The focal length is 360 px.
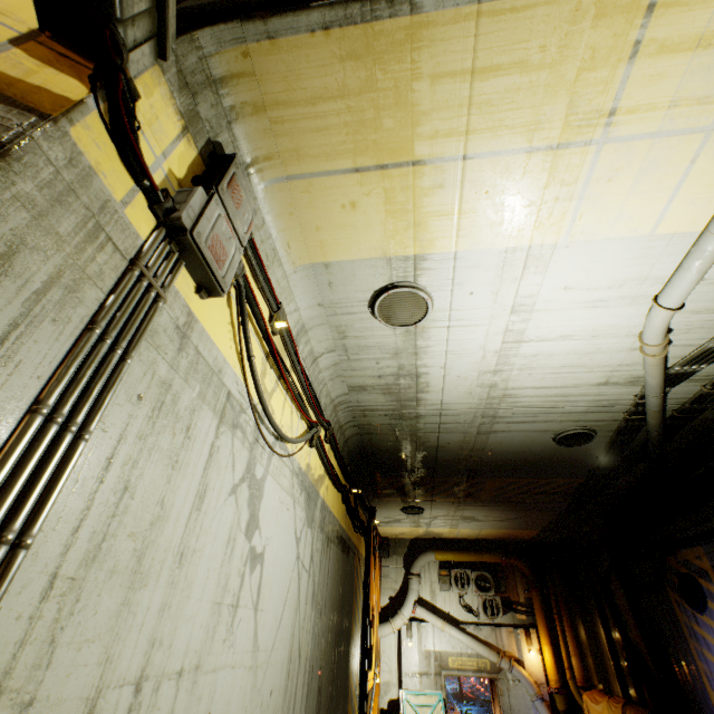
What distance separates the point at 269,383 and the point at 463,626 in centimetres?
1540

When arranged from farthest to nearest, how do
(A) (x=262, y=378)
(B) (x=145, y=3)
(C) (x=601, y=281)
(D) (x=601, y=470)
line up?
(D) (x=601, y=470)
(C) (x=601, y=281)
(A) (x=262, y=378)
(B) (x=145, y=3)

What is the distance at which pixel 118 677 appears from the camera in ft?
6.03

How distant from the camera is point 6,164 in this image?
4.65ft

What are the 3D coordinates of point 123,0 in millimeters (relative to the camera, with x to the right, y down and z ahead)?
(-1199, -1829, 1832)

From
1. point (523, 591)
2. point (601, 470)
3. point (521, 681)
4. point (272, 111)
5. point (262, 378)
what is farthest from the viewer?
point (523, 591)

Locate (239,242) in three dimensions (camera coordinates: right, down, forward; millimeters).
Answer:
(-999, -970, 3029)

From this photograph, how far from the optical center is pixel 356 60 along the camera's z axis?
2.83 metres

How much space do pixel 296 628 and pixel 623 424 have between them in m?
6.71

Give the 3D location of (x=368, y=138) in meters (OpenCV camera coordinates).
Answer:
(0.11, -2.00, 3.27)

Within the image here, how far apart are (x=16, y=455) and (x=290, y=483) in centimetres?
344

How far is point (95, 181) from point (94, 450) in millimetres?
1360

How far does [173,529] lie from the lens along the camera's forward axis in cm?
230

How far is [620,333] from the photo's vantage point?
5.11m

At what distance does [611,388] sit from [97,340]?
7270 mm

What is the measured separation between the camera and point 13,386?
1409 mm

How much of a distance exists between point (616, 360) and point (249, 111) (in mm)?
6016

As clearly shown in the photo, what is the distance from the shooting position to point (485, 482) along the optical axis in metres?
10.2

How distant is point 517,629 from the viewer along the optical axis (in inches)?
543

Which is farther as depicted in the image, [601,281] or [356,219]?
[601,281]

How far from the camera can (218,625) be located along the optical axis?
2.77 m

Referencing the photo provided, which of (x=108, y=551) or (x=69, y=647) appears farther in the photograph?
(x=108, y=551)

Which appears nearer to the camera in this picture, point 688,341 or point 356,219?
point 356,219
